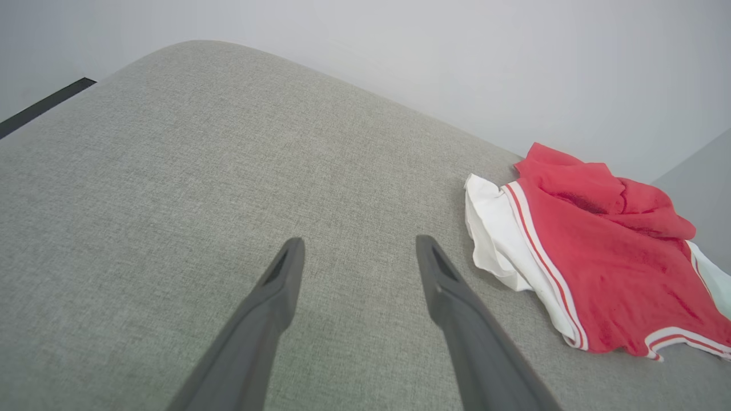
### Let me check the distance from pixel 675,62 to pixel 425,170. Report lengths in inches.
About 21.0 inches

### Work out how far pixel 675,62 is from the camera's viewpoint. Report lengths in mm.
About 449 millimetres

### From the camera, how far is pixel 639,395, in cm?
About 20.3 centimetres

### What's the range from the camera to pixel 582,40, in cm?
About 45.7 centimetres

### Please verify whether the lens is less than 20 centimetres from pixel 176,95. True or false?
False

